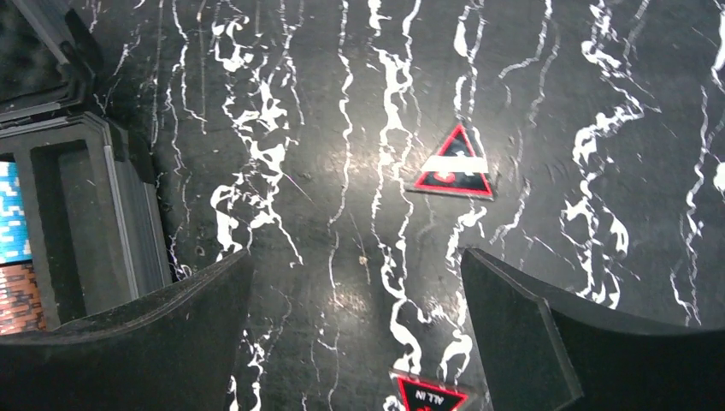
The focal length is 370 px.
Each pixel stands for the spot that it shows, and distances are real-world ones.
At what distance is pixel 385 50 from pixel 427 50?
0.03 meters

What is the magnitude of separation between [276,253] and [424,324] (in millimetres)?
130

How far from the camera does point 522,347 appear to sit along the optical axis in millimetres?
95

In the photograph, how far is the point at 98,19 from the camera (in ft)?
0.99

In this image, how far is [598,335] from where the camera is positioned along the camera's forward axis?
6.4 cm

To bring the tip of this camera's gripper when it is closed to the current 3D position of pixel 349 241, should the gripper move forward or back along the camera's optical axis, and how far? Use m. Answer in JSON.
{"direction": "forward", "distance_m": 0.144}

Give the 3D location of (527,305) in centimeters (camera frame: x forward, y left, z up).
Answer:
(9.2, -4.1, -2.4)

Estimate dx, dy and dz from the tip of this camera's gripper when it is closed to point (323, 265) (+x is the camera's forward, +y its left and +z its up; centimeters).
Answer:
(14.5, 3.0, -2.5)

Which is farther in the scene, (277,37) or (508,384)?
(277,37)

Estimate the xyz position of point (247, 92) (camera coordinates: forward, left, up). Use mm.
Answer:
(297, 93, 94)

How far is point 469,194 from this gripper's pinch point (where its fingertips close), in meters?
0.16

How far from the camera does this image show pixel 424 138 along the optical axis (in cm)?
29.1

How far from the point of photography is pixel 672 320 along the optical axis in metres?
0.28

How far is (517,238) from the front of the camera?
288 millimetres

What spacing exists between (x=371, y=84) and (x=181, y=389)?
254 mm

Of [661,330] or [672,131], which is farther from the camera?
[672,131]

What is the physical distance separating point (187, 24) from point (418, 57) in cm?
18.9

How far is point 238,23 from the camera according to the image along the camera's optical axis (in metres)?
0.30

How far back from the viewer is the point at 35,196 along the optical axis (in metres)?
0.25

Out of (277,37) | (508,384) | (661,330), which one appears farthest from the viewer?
(277,37)

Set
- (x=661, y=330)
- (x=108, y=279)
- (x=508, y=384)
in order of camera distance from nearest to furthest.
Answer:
(x=661, y=330), (x=508, y=384), (x=108, y=279)

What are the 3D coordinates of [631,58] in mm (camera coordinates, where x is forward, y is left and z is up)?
(284, -208, 117)

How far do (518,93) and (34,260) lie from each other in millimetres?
369

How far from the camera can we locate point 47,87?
0.25 meters

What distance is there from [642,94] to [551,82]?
7.1cm

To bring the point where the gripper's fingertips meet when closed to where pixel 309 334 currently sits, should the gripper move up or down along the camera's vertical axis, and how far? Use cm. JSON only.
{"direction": "down", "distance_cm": 8.0}
